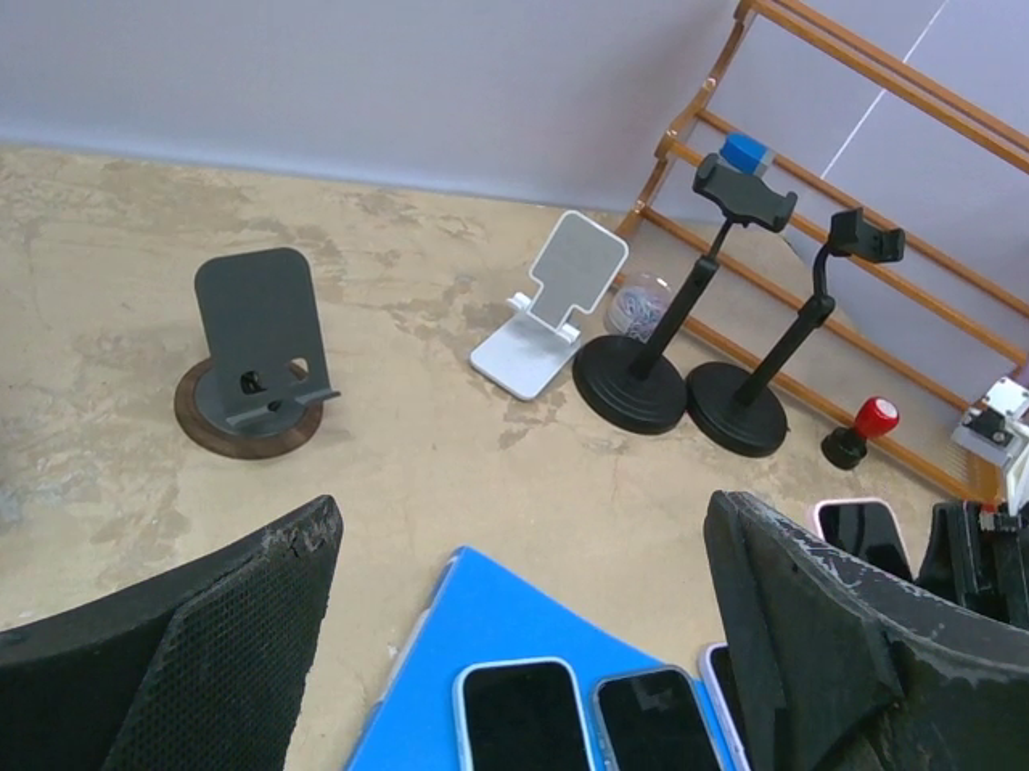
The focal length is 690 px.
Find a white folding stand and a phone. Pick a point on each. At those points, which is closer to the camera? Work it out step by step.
White folding stand: at (531, 346), depth: about 62.1 cm
Phone: at (518, 697), depth: about 39.0 cm
Compare the depths: 39.0 < 62.1
Closer to the camera: phone
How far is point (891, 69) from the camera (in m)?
0.58
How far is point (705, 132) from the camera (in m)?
0.78
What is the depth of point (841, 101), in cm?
87.3
